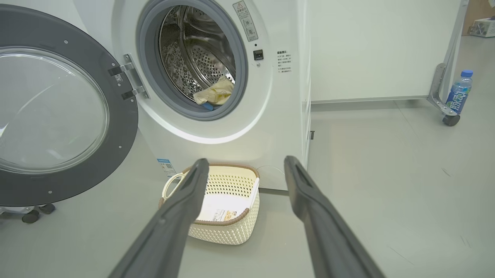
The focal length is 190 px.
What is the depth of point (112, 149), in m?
0.563
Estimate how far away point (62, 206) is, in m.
0.853
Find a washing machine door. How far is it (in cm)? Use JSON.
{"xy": [54, 111], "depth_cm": 43.8}
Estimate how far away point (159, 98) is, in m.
0.622
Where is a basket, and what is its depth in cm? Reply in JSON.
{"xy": [231, 185], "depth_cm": 69.1}
